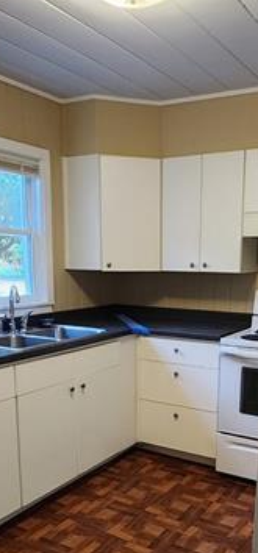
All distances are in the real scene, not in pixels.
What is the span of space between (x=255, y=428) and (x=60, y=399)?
115 centimetres

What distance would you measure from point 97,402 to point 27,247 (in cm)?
114

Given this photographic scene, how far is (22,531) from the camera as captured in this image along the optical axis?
7.80 feet

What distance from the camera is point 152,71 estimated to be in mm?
2988

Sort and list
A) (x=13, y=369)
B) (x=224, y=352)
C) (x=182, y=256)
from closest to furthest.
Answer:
(x=13, y=369), (x=224, y=352), (x=182, y=256)

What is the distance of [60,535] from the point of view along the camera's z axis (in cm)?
234

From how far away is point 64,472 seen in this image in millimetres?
2730

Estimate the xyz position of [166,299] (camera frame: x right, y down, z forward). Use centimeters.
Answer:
(29, 19, 379)

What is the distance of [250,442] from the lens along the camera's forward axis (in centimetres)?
283

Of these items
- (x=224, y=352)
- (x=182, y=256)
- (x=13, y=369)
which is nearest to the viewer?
(x=13, y=369)

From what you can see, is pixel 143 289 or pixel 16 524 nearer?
pixel 16 524

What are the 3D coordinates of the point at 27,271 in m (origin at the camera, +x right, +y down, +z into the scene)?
(-0.67, -0.01, 3.41)

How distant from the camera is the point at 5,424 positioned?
7.75 feet

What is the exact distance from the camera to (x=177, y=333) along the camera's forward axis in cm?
317

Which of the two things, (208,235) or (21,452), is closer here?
(21,452)

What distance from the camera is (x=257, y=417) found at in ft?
9.14

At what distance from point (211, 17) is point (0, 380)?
1.84 metres

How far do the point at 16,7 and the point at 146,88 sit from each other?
1.19m

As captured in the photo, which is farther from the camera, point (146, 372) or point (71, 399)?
point (146, 372)

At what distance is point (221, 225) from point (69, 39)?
134 cm

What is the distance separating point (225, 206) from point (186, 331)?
0.83 metres

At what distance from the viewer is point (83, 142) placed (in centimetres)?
349

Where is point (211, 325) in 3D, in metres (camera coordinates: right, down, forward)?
(0.58, 0.36, 3.43)
